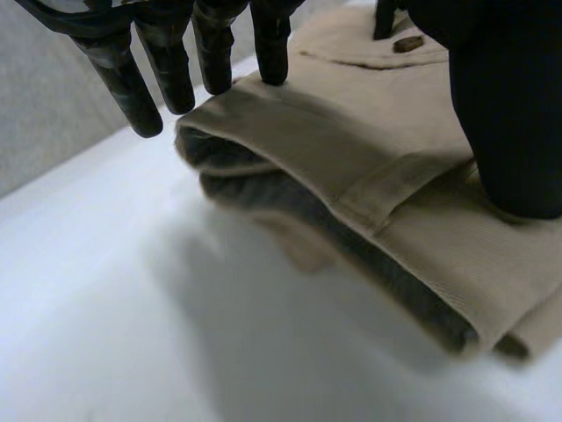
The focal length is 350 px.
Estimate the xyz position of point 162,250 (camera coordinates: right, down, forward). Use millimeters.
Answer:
(-124, 37, 356)

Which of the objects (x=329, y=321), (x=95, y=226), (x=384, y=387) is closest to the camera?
(x=384, y=387)

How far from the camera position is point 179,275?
1.077 ft

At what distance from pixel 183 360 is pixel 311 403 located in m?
0.11

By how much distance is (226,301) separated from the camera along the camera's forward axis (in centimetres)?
29.9

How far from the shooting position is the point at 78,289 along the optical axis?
340 millimetres

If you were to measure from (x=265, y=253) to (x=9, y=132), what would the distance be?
444 mm

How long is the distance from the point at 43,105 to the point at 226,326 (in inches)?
18.24

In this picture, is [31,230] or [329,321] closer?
[329,321]

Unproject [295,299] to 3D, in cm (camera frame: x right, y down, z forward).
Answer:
(1.1, 7.1, 28.6)

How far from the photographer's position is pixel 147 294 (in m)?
0.32

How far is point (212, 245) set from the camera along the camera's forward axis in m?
0.35

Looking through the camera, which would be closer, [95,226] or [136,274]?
[136,274]

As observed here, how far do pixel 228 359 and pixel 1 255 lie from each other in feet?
1.05

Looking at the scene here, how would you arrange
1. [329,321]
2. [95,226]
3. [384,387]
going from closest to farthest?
[384,387], [329,321], [95,226]

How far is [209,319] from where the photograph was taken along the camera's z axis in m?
0.29

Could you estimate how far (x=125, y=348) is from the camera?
0.936 ft

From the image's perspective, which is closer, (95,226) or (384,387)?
(384,387)

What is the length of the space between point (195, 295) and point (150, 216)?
0.442 feet

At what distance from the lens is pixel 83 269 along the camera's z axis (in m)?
0.36

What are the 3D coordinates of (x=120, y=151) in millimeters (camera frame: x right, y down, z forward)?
(-242, -94, 515)

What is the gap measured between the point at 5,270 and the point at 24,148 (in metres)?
0.22

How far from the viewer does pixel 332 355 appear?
0.25 m
